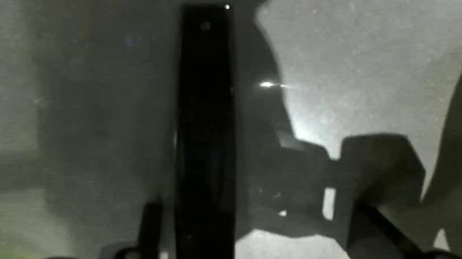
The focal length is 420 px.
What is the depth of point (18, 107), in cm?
14.6
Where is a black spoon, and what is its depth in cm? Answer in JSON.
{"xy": [205, 136], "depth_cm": 13.9}
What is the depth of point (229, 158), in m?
0.14
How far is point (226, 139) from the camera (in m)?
0.14
